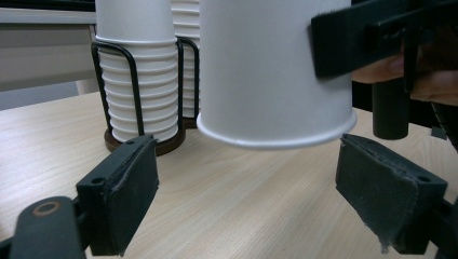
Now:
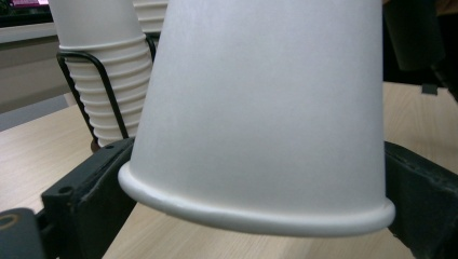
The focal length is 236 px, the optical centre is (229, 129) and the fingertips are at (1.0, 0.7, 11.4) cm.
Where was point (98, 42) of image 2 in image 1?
[133, 38]
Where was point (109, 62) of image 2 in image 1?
[140, 58]
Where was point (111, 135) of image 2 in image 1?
[128, 128]
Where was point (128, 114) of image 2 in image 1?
[147, 110]
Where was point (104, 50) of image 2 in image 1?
[137, 46]
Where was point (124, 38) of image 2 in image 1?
[157, 38]
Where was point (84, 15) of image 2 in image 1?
[126, 12]
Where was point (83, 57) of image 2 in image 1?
[117, 50]
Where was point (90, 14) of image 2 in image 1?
[131, 11]
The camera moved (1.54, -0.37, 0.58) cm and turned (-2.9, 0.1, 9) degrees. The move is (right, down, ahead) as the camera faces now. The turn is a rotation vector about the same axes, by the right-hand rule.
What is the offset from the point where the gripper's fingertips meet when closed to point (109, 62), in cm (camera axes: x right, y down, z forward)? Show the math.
In image 1: (140, 58)
Lens distortion: small
With the camera's turn undone = (140, 58) rotated by (2.9, -0.1, -9) degrees = (127, 60)
Shift in x = 127 − 109 = 18 px
Pixels from centre = 127 − 229 = -102 px
Depth = (focal length × move right − pixels from centre × move ahead) / shift = (236 × 1.54 − (-102) × 0.58) / 18 = (363.44 − (-59.16)) / 18 = 422.6 / 18 = 23.5 cm
Right of the camera ≈ -12.1 cm
Down from the camera ≈ -6.8 cm
Offset = (right, down, depth) − fingertips = (-12.1, -6.8, 23.5) − (1.0, 0.7, 11.4) = (-13.1, -7.5, 12.1) cm
Between the fingers? no
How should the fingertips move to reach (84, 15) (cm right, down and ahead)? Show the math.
In image 1: (126, 12)
Lens distortion: small
With the camera's turn undone = (126, 12) rotated by (2.9, -0.1, -9) degrees = (104, 15)
Shift in x = 104 − 84 = 20 px
Pixels from centre = 104 − 229 = -125 px
Depth = (focal length × move right − pixels from centre × move ahead) / shift = (236 × 1.54 − (-125) × 0.58) / 20 = (363.44 − (-72.5)) / 20 = 435.94 / 20 = 21.8 cm
Right of the camera ≈ -13.5 cm
Down from the camera ≈ -10.7 cm
Offset = (right, down, depth) − fingertips = (-13.5, -10.7, 21.8) − (1.0, 0.7, 11.4) = (-14.5, -11.4, 10.4) cm
Between the fingers? no
